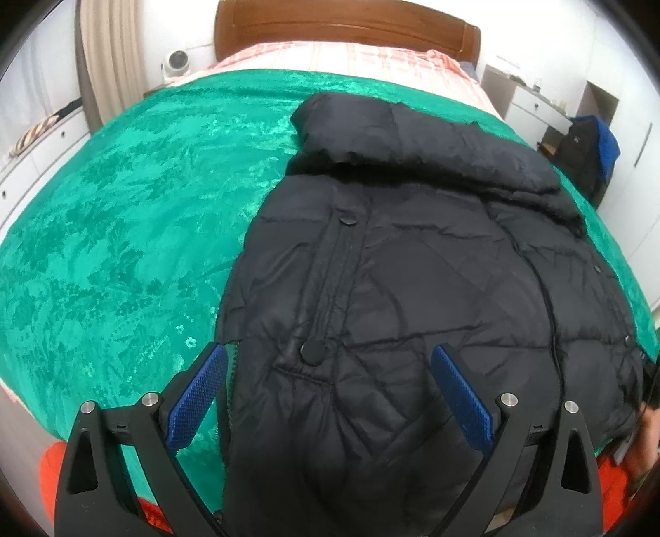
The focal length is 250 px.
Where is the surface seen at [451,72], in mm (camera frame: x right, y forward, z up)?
(769, 1081, 1261)

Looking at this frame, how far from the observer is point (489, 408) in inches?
2.40

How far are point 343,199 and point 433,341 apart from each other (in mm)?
143

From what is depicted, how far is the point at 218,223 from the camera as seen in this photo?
0.744ft

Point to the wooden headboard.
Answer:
(346, 24)

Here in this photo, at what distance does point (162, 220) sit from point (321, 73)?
897 mm

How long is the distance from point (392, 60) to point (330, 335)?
61.41 inches

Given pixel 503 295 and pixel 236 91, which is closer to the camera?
pixel 503 295

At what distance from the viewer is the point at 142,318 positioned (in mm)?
164

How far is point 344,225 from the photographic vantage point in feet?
0.647

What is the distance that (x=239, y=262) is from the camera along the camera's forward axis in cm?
17.9

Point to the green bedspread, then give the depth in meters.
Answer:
(123,247), 0.202 meters

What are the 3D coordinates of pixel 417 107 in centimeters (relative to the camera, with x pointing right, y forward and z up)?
(26.0, 59.6, 48.4)

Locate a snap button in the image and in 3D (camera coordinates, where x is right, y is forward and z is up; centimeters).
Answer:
[312, 352], at (-0.8, 13.4, -4.2)

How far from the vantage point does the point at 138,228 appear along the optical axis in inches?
8.58

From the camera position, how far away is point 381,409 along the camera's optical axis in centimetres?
11.8

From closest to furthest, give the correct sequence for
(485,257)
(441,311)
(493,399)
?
1. (493,399)
2. (441,311)
3. (485,257)

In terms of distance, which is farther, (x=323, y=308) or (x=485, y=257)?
(x=485, y=257)

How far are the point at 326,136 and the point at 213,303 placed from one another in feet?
0.628

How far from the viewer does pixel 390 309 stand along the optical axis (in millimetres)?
148

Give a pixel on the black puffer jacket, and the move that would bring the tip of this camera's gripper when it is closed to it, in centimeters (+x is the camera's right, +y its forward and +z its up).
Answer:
[412, 289], offset (5.3, 2.2, 2.6)
